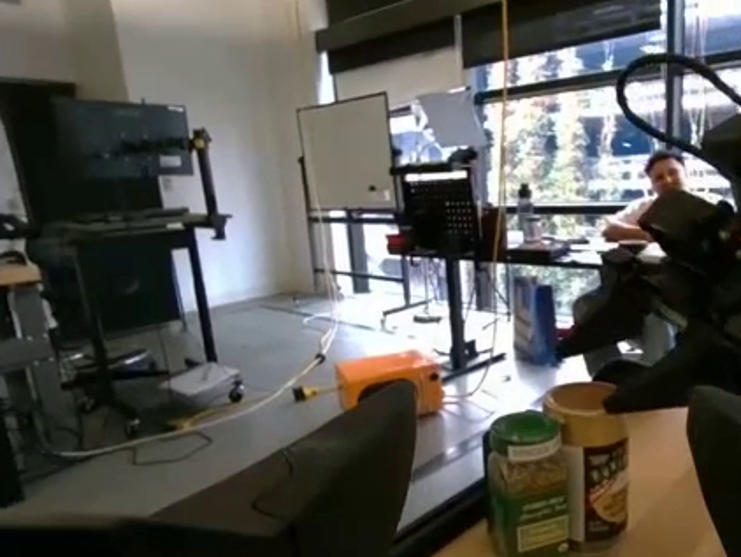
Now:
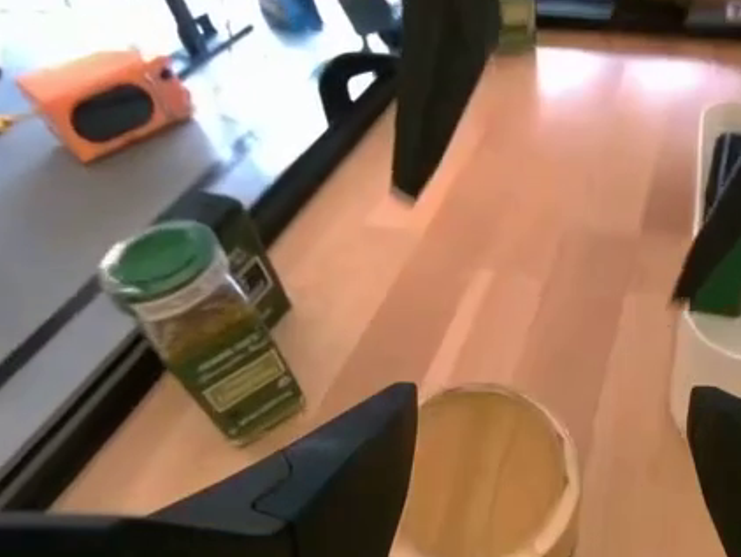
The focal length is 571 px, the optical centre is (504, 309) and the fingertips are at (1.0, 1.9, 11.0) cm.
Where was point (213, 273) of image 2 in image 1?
[556, 442]
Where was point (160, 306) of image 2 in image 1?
[523, 451]
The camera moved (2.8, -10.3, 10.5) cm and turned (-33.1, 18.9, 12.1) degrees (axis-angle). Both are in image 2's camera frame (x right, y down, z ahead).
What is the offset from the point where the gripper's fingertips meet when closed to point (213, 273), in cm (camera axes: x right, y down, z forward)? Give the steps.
Same point in image 1: (556, 442)
Lens distortion: small
Corrected for the turn = (556, 442) rotated by (33.1, -18.9, -12.1) degrees = (350, 107)
Parallax in y = 107 - 273 = -166 px
Pixels from centre = 107 - 309 = -202 px
Depth = (focal length · move down - pixels from centre · move ahead) / parallax = (571 · (-10.3) - (-202) · 10.5) / (-166) = (-5881.3 - (-2121)) / (-166) = -3760.3 / (-166) = 22.7 cm
Right of the camera = (x - centre x) · depth / focal length = (213 - 504) · 22.7 / 571 = -11.6 cm
Down from the camera = (y - centre y) · depth / focal length = (273 - 309) · 22.7 / 571 = -1.4 cm
Offset = (right, down, depth) - fingertips = (-11.6, -1.4, 22.7) - (1.0, 1.9, 11.0) = (-12.6, -3.3, 11.7) cm
Is that point where the fingertips would close? no
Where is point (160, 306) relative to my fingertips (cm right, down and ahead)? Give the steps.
Same point in image 1: (523, 451)
Lens distortion: small
Corrected for the turn = (523, 451) rotated by (33.1, -18.9, -12.1) degrees = (317, 123)
Parallax in y = 123 - 306 = -183 px
Pixels from centre = 123 - 309 = -186 px
Depth = (focal length · move down - pixels from centre · move ahead) / parallax = (571 · (-10.3) - (-186) · 10.5) / (-183) = (-5881.3 - (-1953)) / (-183) = -3928.3 / (-183) = 21.5 cm
Right of the camera = (x - centre x) · depth / focal length = (160 - 504) · 21.5 / 571 = -13.0 cm
Down from the camera = (y - centre y) · depth / focal length = (306 - 309) · 21.5 / 571 = -0.1 cm
Offset = (right, down, depth) - fingertips = (-13.0, -0.1, 21.5) - (1.0, 1.9, 11.0) = (-14.0, -2.0, 10.5) cm
Is that point where the fingertips would close? no
